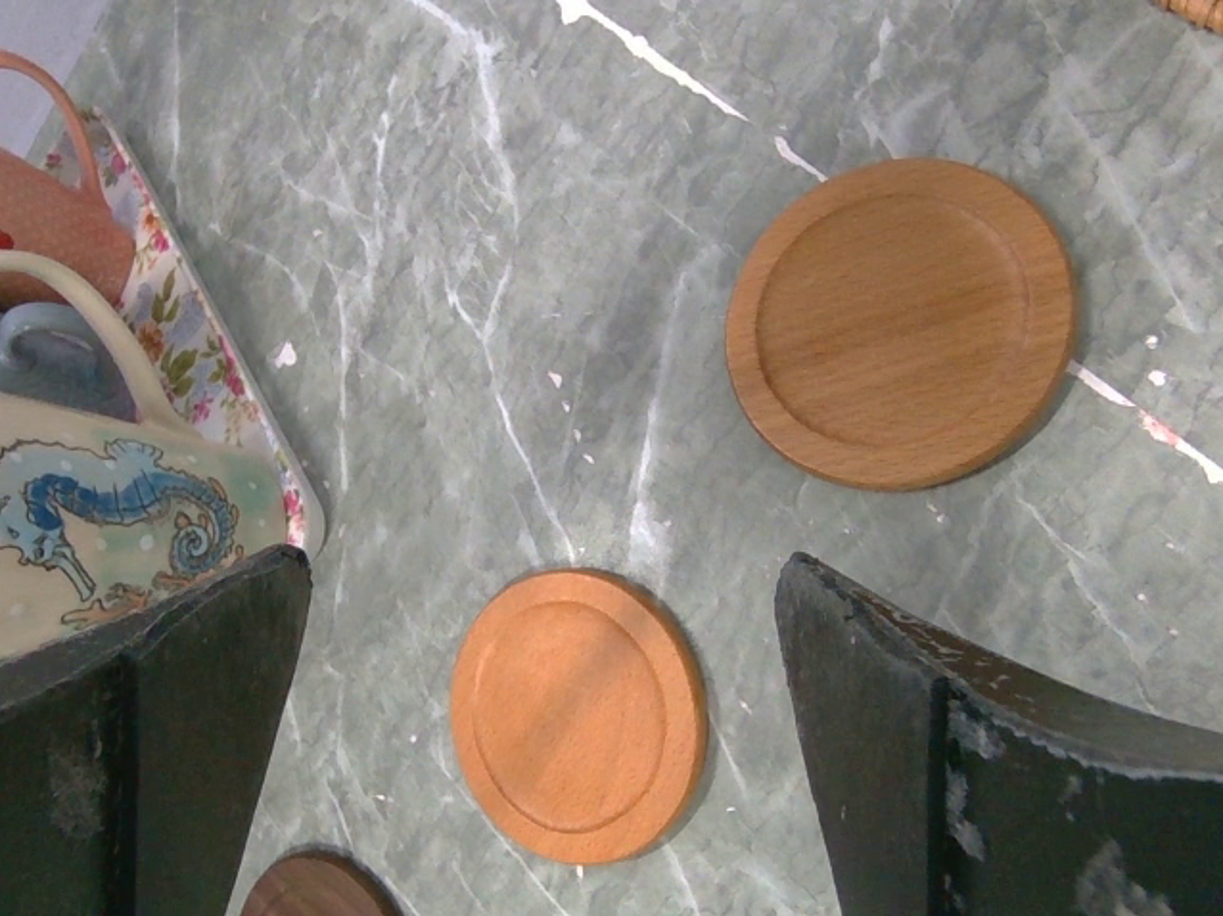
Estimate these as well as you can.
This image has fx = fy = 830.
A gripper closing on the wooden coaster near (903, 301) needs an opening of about 88 millimetres.
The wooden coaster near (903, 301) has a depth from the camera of 220 millimetres.
